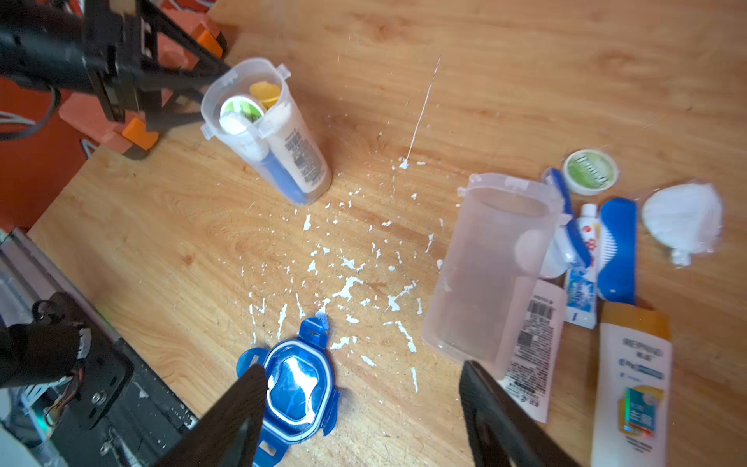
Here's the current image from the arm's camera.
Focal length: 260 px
### Which way should you move, and how far in each direction, so you point directly at the upright tub @ 206,105? [centimetres] Round it. Format: JSON Use signs: + is right and down.
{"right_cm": -14, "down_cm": -7}

### Along the gripper's pointing direction, how far is the fingertip plane from the upright tub @ 206,105? [centimetres] Round it. Format: JSON
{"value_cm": 19}

